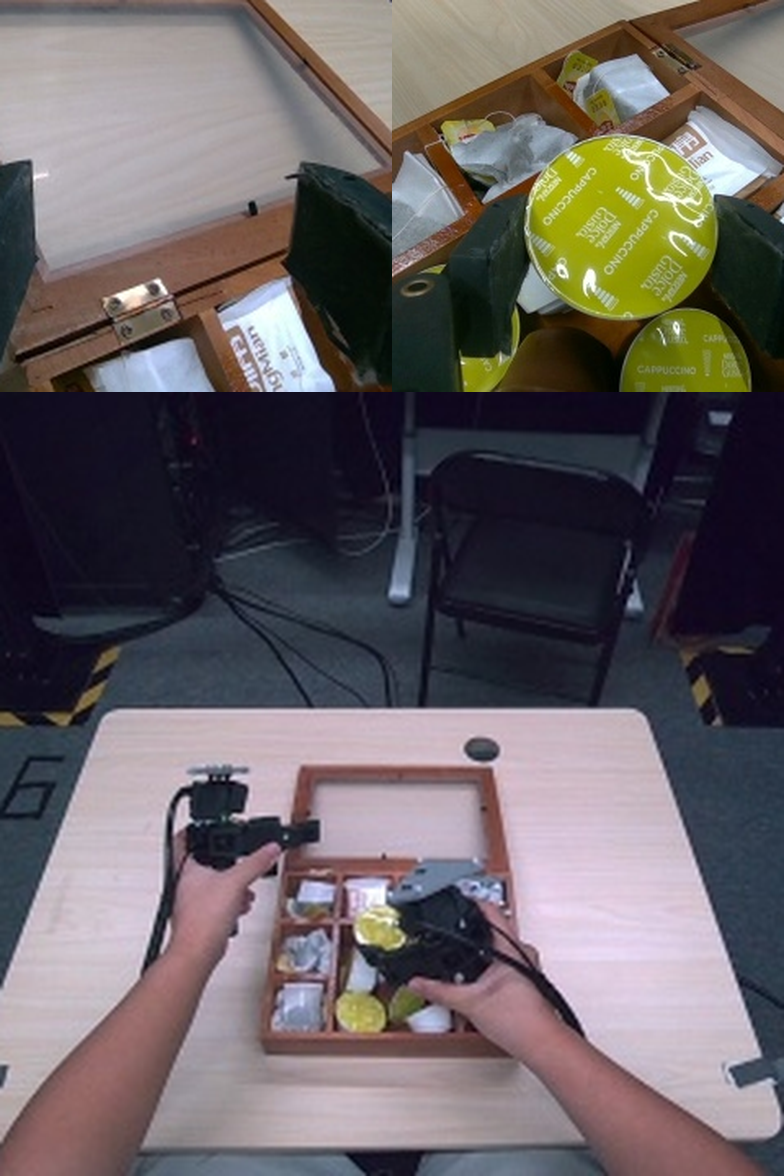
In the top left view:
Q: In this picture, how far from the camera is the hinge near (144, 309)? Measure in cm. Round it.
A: About 16 cm
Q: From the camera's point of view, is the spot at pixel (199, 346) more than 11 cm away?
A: Yes
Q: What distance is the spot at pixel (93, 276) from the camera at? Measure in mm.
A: About 154 mm
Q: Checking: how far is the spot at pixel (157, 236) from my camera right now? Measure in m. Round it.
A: About 0.23 m
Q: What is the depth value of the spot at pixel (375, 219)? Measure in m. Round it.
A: About 0.08 m
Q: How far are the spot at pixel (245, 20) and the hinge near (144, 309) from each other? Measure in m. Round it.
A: About 0.28 m
